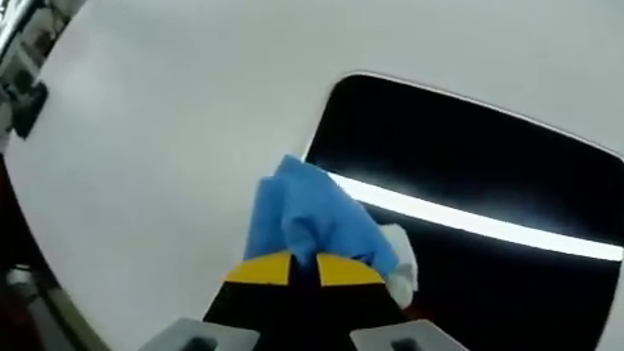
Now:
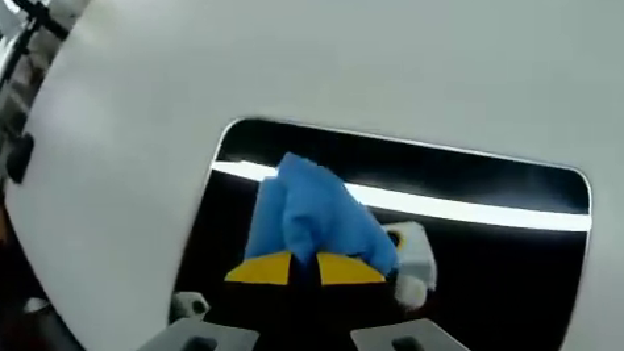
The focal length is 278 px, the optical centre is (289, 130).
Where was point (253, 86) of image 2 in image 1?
[358, 46]
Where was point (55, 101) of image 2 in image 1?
[80, 51]
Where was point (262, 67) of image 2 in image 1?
[366, 30]
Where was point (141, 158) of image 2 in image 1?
[210, 110]
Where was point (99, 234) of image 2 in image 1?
[139, 198]
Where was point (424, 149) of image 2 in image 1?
[524, 124]
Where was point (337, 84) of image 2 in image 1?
[445, 57]
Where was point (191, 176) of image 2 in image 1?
[286, 132]
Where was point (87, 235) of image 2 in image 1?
[120, 199]
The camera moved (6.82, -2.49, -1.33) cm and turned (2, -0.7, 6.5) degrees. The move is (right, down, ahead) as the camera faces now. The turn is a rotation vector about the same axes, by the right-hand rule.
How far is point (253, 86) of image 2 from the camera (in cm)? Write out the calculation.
Same point in image 1: (358, 46)
Lens distortion: small
Without the rotation = (358, 46) rotated by (-2, 0.7, -6.5) degrees = (352, 49)
Disparity in x = 352 - 253 = 99 px
Pixels from centre = 352 - 289 = 63 px
Depth = (focal length * move right - pixels from centre * move ahead) / disparity = (278 * 6.82 - 63 * (-1.33)) / 99 = (1895.96 - (-83.79)) / 99 = 1979.75 / 99 = 20.0 cm
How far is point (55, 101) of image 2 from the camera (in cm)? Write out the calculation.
Same point in image 1: (80, 51)
Lens distortion: too large to triangulate
Estimated depth ~ 34.5 cm
